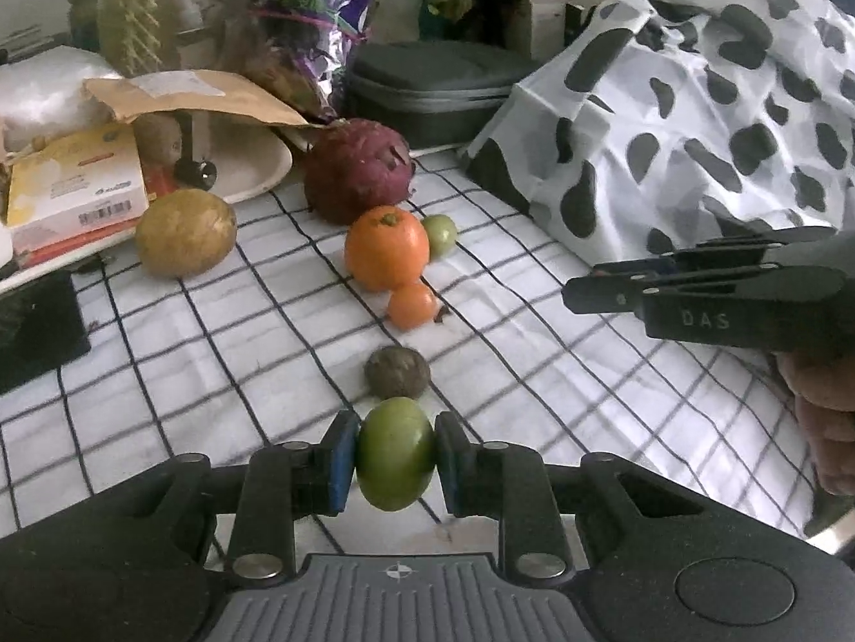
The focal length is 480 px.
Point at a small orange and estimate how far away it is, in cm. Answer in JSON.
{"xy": [413, 304], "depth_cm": 27.6}
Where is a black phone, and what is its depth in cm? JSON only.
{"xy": [30, 330], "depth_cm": 22.5}
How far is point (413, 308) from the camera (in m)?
0.28
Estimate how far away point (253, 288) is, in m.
0.29
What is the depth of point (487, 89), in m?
0.38
